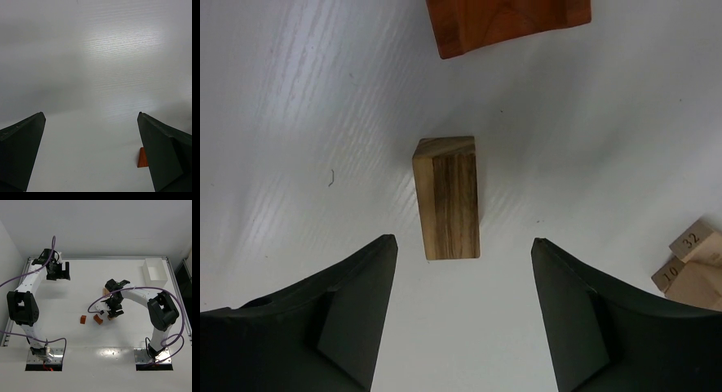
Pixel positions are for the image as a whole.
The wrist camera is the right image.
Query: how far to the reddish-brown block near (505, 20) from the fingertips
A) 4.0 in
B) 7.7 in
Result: A
